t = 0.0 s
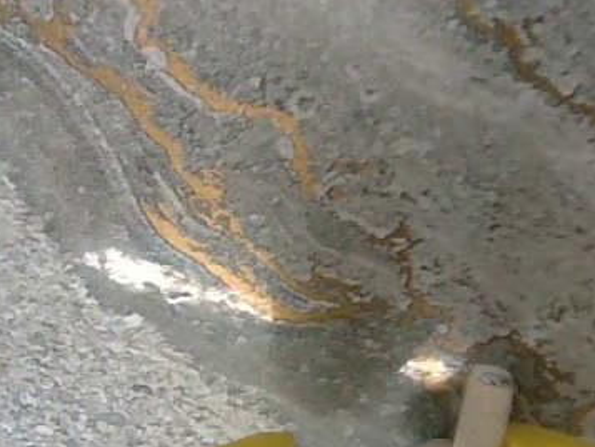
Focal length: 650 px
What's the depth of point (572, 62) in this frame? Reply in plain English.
7.0 centimetres from the camera.
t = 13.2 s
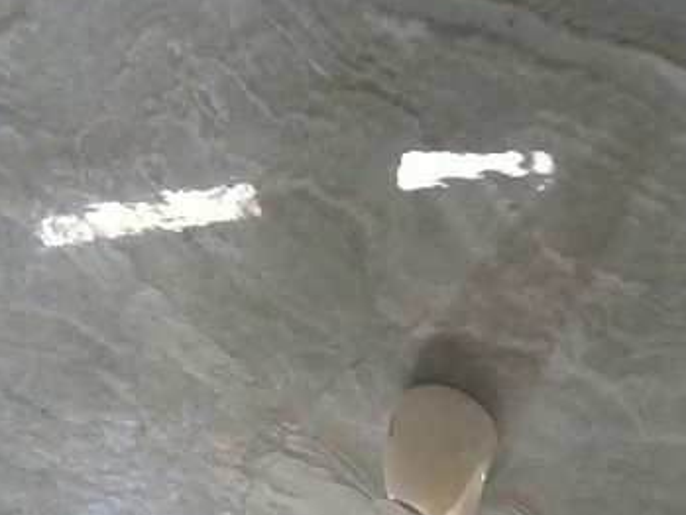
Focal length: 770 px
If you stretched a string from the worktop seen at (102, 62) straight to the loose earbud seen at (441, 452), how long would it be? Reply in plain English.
6.5 centimetres
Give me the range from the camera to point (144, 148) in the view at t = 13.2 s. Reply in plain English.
Approximately 9.3 centimetres.
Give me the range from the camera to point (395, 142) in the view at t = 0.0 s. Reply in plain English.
About 8.1 centimetres from the camera.
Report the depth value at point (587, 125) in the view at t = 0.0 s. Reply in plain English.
It's 7.3 centimetres away.
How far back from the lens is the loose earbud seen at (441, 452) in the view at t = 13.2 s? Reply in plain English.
10.6 centimetres from the camera.
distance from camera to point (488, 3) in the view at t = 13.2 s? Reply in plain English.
I'd say 7.7 centimetres.
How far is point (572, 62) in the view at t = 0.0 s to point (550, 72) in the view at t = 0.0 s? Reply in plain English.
I get 0.3 centimetres.
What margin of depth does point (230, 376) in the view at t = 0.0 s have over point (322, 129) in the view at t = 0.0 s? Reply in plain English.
Something like 2.1 centimetres.
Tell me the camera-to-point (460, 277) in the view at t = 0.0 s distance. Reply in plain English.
The depth is 8.6 centimetres.
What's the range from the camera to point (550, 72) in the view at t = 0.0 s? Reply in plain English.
Estimated at 7.2 centimetres.
